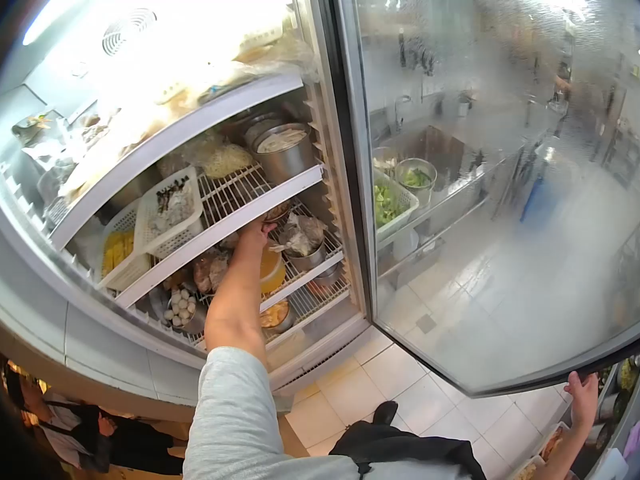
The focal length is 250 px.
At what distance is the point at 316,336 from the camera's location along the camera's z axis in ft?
3.57

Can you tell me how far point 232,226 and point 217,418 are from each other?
12.80 inches

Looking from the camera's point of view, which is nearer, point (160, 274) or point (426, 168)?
point (160, 274)

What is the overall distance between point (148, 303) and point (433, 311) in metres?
1.53

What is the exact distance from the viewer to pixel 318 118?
0.43m

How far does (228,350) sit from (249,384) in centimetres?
5.8

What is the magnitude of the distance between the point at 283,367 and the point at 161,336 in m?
0.67

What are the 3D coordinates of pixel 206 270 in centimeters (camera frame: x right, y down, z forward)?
(-30.3, 8.1, 60.0)

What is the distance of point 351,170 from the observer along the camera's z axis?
1.477 feet

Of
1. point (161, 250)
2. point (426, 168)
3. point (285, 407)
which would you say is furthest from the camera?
point (285, 407)

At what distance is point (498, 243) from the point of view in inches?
63.13

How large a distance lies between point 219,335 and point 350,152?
14.64 inches

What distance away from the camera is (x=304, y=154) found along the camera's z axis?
0.46 metres

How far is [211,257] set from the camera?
0.63 meters

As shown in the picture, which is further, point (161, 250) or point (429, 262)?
point (429, 262)

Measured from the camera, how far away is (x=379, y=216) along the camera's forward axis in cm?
87.9

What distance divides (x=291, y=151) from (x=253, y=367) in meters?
0.37

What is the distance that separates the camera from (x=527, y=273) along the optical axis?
58.35 inches

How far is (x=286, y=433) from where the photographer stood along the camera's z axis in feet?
3.64

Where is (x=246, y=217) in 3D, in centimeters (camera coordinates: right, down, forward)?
(-13.7, -4.0, 44.1)

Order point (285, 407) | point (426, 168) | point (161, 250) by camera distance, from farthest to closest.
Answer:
point (285, 407) > point (426, 168) > point (161, 250)

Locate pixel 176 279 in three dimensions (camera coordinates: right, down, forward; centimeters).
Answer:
(-42.4, 11.5, 62.8)
